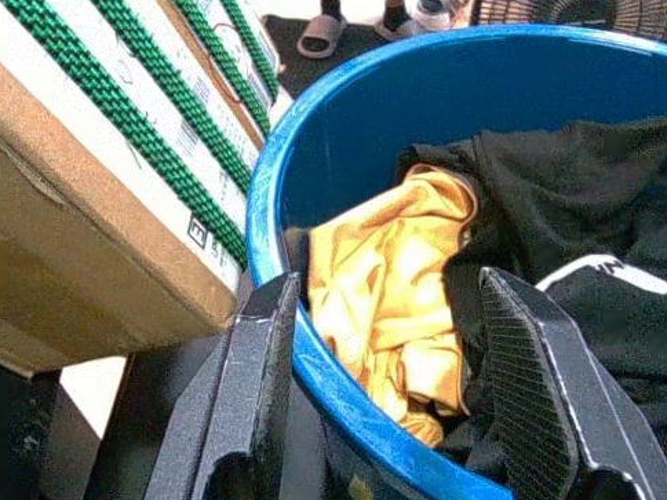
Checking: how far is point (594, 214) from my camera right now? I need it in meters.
Roughly 0.302m from the viewpoint.
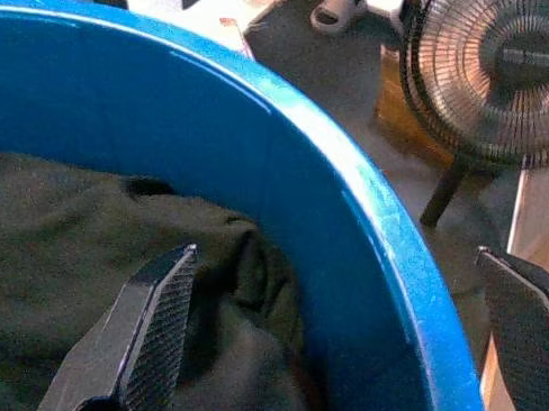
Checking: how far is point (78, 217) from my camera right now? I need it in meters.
Roughly 0.186m from the viewpoint.
